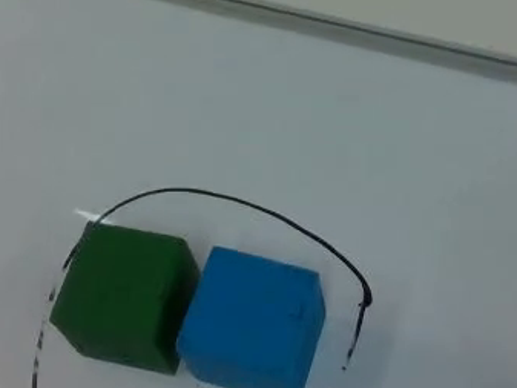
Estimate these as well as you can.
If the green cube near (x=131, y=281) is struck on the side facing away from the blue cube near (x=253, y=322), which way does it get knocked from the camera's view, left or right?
right
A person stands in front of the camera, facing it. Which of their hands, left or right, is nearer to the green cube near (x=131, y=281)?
right
